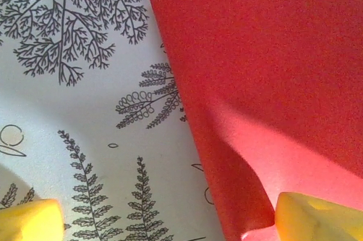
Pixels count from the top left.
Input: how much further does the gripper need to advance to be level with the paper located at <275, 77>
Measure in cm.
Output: 2.8 cm
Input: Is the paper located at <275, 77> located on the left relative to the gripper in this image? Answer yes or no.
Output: no
